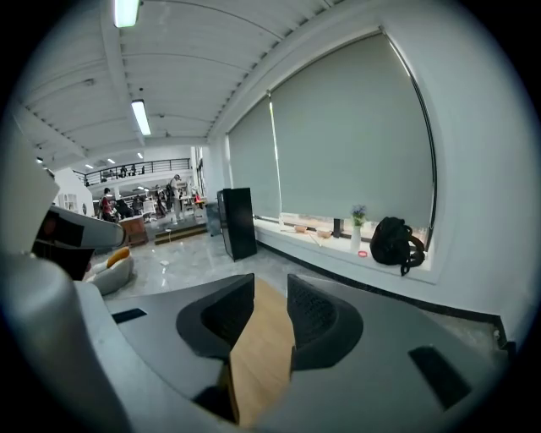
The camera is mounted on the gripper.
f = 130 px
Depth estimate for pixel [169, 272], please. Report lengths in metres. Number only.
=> 1.48
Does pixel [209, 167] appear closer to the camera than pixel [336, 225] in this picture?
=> No
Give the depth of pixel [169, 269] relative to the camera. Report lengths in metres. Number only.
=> 1.56
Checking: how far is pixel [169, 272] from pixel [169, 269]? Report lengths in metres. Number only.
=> 0.11
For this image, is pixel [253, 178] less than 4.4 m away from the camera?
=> Yes
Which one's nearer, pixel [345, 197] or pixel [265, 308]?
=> pixel [265, 308]
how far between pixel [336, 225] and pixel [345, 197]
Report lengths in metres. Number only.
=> 0.33
